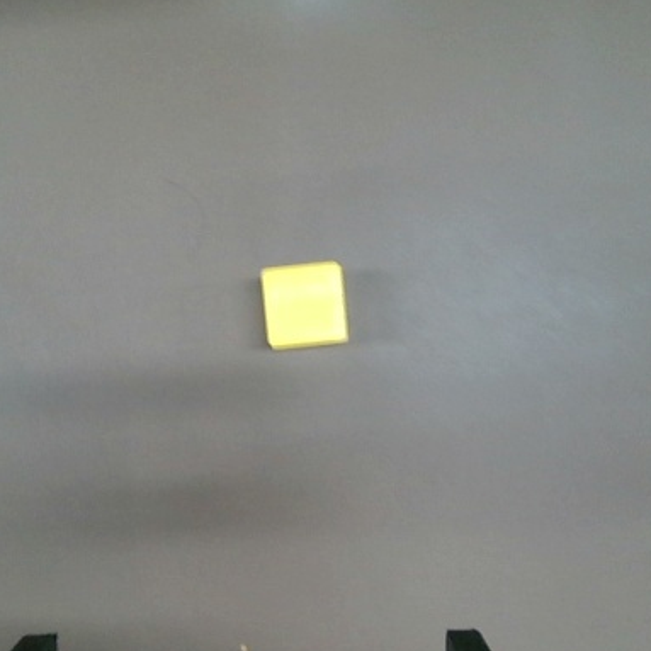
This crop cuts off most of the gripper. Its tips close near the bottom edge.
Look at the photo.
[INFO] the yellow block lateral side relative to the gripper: Right.
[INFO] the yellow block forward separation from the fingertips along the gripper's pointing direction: 25.5 centimeters.
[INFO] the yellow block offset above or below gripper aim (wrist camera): 9.8 centimeters up.
